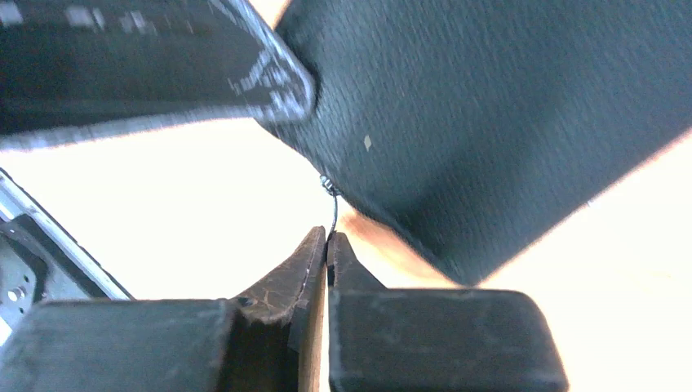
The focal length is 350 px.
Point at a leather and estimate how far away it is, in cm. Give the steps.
Location: (496, 106)
Edge pixels: (285, 142), (667, 142)
Size in the image = 667 - 285 = 382 px
True size ≈ 12.0 cm
Distance from the camera = focal length · true size / size in the image = 350 · 12.0 / 382 = 11.0 cm
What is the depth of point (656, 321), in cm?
11.7
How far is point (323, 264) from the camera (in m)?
0.106
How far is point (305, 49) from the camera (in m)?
0.119
